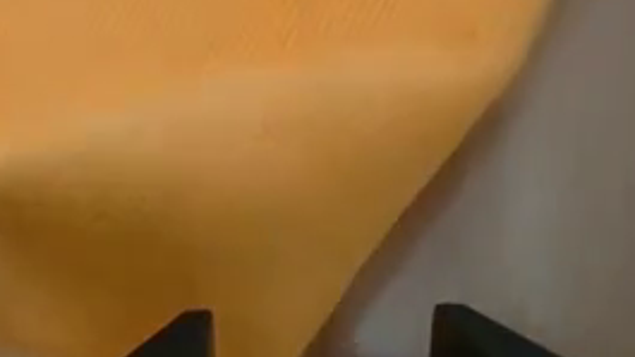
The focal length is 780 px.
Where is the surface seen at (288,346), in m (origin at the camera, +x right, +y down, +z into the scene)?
(-0.005, 0.028, 0.129)

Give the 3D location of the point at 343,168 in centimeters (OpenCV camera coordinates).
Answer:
(0.4, -0.1, 12.8)

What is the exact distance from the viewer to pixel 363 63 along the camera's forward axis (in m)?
0.132

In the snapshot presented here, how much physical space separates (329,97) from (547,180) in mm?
38

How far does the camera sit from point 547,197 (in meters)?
0.130

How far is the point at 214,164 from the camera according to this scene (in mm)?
126

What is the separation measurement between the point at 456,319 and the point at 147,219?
5.3cm

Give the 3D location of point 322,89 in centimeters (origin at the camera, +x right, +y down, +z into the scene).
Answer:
(0.0, -1.4, 12.9)

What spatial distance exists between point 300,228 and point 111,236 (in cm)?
3.2

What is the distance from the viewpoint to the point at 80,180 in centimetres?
12.6

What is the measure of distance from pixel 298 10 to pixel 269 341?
59 millimetres

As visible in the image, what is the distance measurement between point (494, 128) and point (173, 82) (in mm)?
57

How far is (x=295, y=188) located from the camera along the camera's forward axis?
12.7 centimetres

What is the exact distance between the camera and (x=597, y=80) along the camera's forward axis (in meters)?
0.132

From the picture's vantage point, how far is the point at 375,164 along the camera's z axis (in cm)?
12.9

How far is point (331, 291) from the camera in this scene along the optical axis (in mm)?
129

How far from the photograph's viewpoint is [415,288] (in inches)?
5.15

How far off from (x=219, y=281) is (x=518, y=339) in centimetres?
5.2
